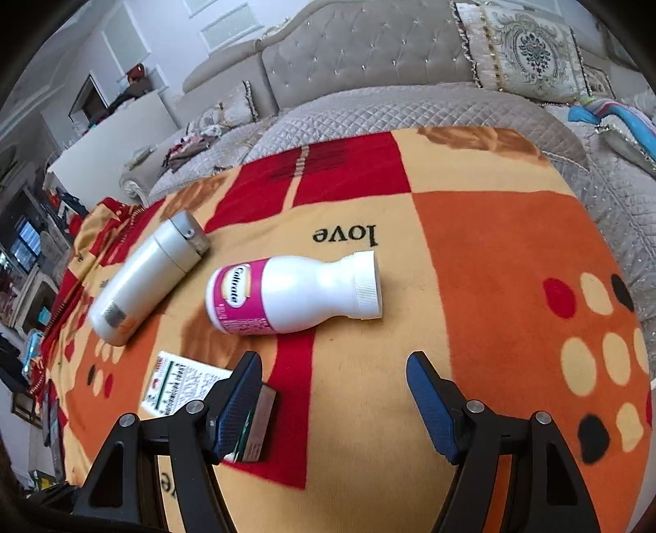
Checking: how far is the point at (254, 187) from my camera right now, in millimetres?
About 331 mm.
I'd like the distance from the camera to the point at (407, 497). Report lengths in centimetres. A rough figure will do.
About 9 cm.
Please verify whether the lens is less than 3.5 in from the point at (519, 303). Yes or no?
No.
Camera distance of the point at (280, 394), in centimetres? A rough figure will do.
About 15 cm.
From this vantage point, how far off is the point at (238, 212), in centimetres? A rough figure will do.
About 30 cm.
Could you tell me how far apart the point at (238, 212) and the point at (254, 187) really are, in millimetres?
About 60 mm.
